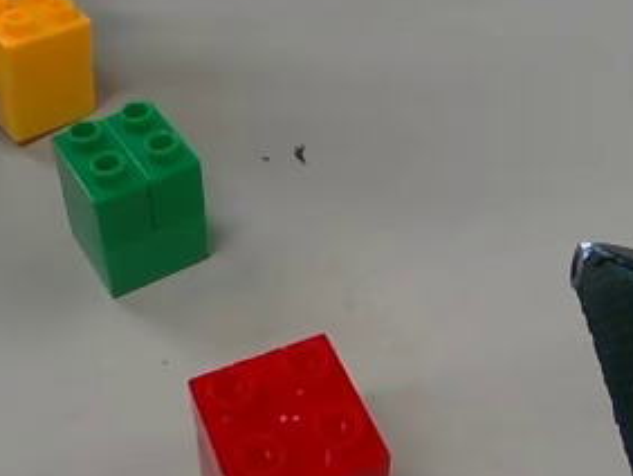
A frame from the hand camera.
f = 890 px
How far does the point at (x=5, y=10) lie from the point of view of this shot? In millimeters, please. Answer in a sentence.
The range from the camera to the point at (x=5, y=10) is 266 millimeters.

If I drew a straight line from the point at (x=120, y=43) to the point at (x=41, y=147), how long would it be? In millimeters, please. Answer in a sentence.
The distance of the point at (x=120, y=43) from the point at (x=41, y=147) is about 62 millimeters.

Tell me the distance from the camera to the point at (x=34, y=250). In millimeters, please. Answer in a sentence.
Looking through the camera, the point at (x=34, y=250) is about 249 millimeters away.

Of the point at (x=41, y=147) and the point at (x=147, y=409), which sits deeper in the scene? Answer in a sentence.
Measured from the camera, the farther of the point at (x=41, y=147) and the point at (x=147, y=409) is the point at (x=41, y=147).

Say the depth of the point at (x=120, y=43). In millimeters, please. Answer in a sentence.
The depth of the point at (x=120, y=43) is 322 millimeters.

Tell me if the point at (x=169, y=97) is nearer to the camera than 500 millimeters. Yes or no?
Yes

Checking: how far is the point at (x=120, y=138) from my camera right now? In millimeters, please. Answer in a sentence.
The range from the camera to the point at (x=120, y=138) is 230 millimeters.

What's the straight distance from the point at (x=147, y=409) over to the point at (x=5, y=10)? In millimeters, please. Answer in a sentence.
Taking depth into account, the point at (x=147, y=409) and the point at (x=5, y=10) are 136 millimeters apart.

